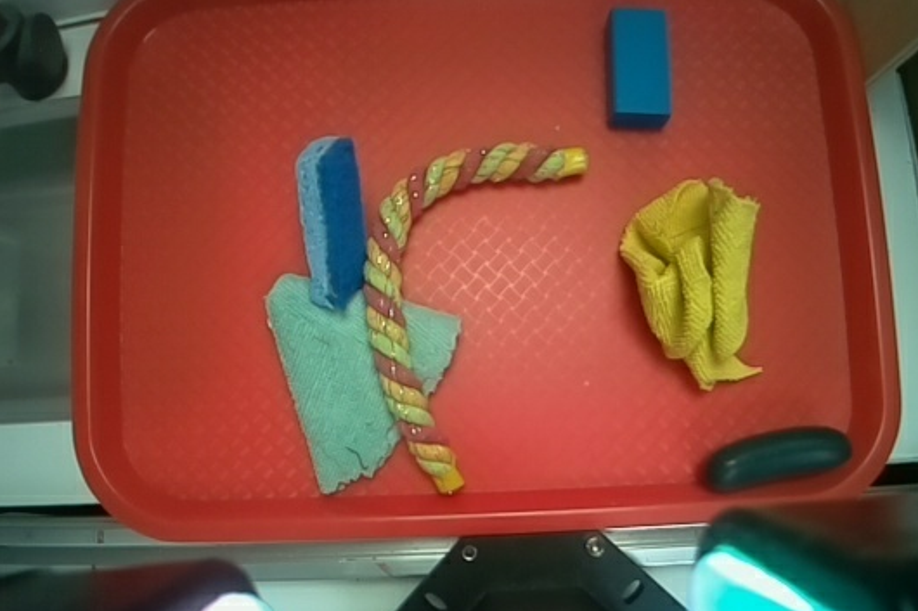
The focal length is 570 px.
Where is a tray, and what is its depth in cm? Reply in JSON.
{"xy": [485, 506], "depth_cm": 27.2}
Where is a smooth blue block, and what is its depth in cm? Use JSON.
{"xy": [636, 68], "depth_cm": 28.5}
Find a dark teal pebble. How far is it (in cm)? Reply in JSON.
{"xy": [776, 457], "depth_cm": 27.1}
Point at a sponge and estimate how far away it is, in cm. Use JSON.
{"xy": [331, 215], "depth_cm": 25.2}
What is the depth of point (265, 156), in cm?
29.2
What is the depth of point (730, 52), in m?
0.300
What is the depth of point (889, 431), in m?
0.277
